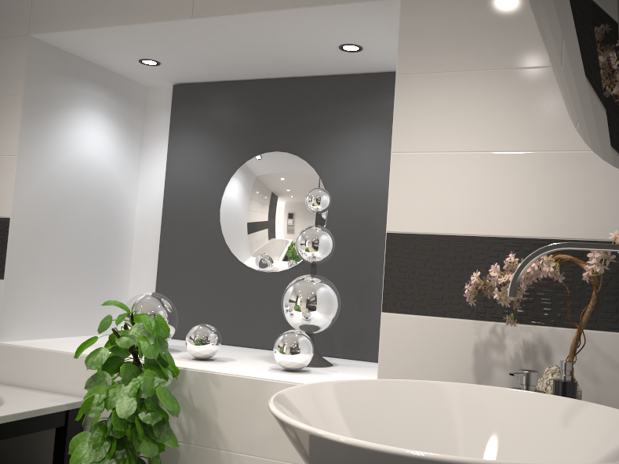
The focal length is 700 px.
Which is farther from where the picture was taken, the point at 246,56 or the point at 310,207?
the point at 246,56

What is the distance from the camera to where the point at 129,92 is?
3868mm

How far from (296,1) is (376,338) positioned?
155cm

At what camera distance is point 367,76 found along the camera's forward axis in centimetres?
339

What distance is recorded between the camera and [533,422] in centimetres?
115

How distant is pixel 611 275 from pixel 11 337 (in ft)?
8.39

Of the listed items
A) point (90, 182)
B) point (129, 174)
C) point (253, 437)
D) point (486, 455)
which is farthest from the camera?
point (129, 174)

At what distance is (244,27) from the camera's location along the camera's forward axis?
2.90 meters

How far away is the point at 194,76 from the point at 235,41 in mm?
680

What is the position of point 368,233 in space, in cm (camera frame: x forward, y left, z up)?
(332, -28, -1)

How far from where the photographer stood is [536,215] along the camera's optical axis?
2.20m

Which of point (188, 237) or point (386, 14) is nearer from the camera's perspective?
point (386, 14)

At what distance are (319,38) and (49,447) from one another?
2061mm

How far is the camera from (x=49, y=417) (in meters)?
2.72

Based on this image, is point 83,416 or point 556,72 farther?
point 83,416

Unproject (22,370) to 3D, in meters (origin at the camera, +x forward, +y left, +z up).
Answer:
(3.07, 1.24, -0.60)

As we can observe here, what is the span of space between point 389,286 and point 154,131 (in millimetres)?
2068

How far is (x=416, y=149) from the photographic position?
2.40 meters

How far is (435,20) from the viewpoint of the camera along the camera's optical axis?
241 centimetres

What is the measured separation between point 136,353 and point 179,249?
4.05 feet

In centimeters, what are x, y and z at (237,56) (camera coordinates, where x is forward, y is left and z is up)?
(331, 34, 83)

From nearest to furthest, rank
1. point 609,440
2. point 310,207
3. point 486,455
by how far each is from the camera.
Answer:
point 609,440, point 486,455, point 310,207

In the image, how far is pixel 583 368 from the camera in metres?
2.11
